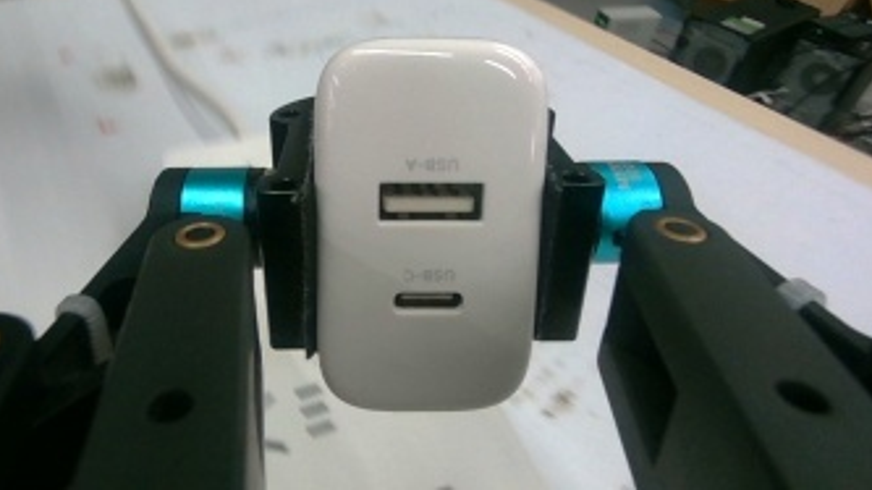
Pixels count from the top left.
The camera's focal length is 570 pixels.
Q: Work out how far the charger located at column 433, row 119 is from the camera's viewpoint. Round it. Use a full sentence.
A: The charger located at column 433, row 119 sits 8 centimetres from the camera.
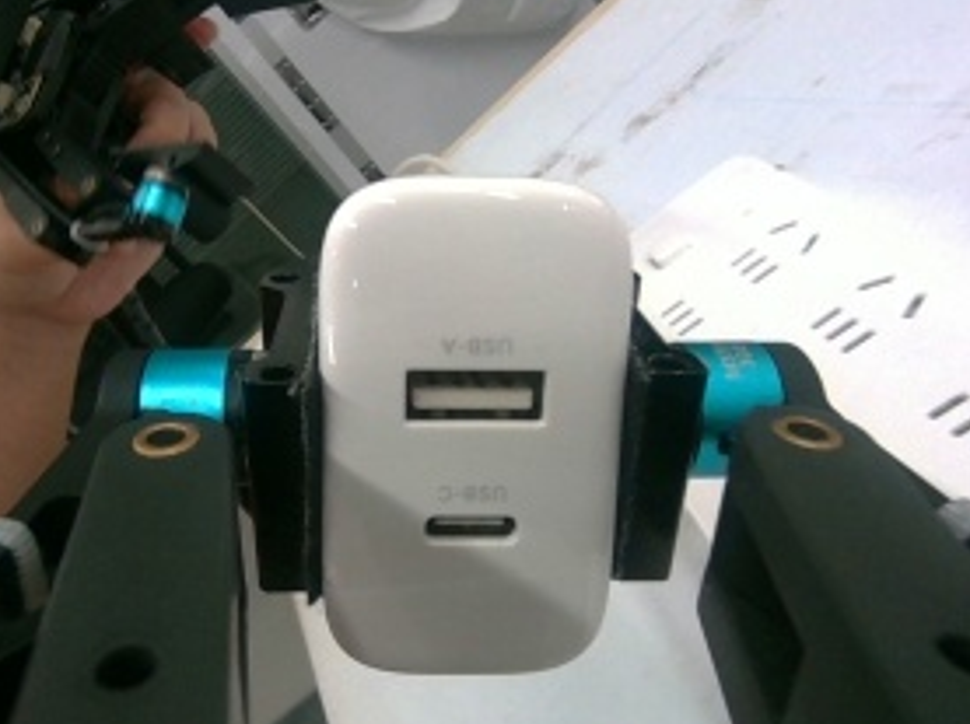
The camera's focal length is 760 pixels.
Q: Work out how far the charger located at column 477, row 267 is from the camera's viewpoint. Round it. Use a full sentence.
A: The charger located at column 477, row 267 sits 8 centimetres from the camera.
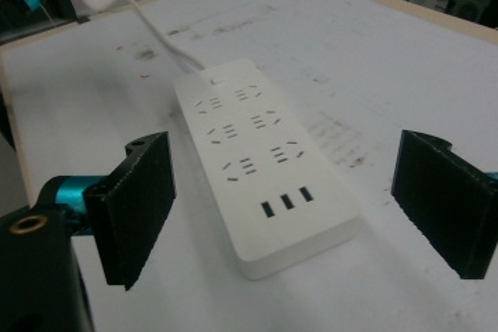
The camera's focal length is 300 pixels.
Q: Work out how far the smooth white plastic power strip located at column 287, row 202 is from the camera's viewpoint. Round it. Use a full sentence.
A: The smooth white plastic power strip located at column 287, row 202 sits 20 centimetres from the camera.
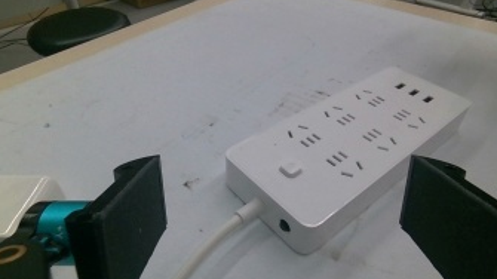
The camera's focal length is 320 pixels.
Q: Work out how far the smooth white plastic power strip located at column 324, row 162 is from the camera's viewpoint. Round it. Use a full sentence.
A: The smooth white plastic power strip located at column 324, row 162 sits 23 centimetres from the camera.
